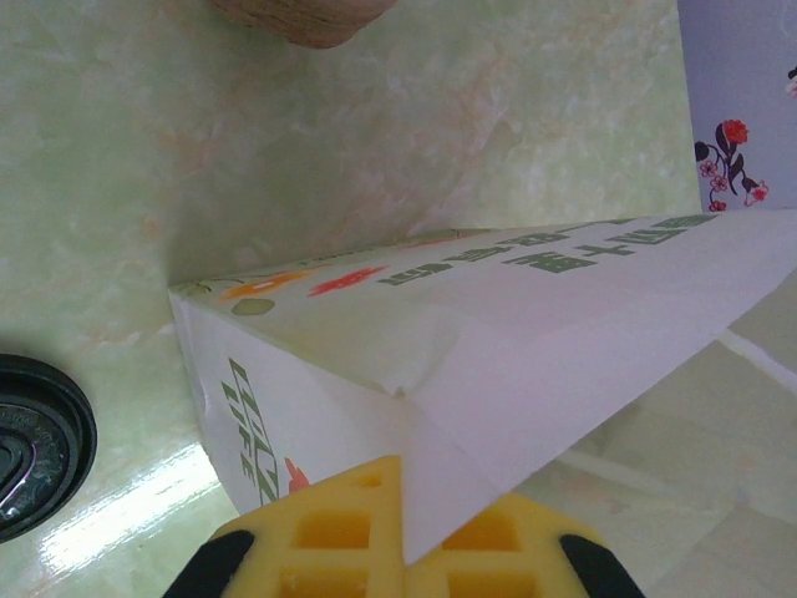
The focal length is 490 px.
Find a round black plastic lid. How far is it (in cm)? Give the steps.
Position in the image: (47, 429)
Edge pixels: (48, 365), (48, 517)
Apparent span = 517 − 365 = 152 px
Real span ≈ 7.5 cm
Depth = focal length × real span / apparent span = 490 × 7.5 / 152 = 24.2 cm
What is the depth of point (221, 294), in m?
0.224
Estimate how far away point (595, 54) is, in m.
0.447
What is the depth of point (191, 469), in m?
0.297
